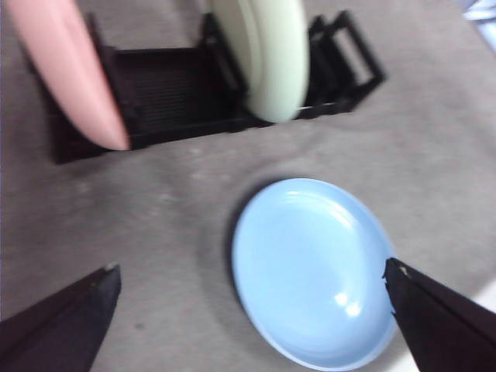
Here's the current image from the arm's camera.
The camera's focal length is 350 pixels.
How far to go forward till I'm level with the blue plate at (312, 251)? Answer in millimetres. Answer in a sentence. The gripper's remaining advance to be level with the blue plate at (312, 251) is 241 mm.
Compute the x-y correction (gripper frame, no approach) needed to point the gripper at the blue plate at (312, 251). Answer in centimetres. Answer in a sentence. To center the blue plate at (312, 251) on the tool axis, the gripper moves 6.5 cm right and 13.7 cm down.
